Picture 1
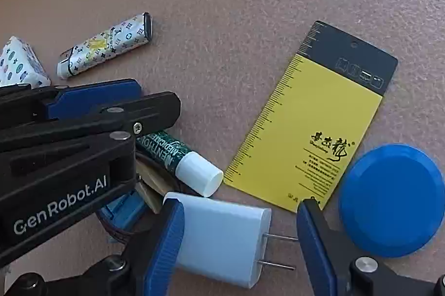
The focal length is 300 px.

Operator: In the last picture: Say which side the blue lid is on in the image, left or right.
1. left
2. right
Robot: 2.
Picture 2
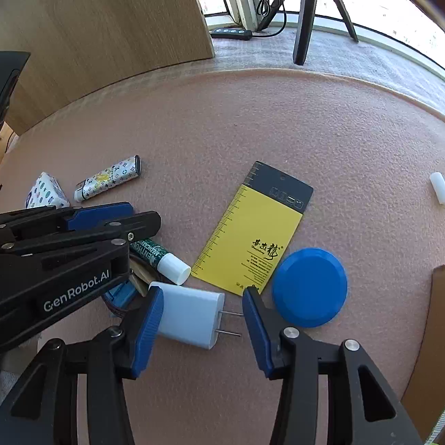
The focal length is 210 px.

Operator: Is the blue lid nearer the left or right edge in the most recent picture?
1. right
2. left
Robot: 1.
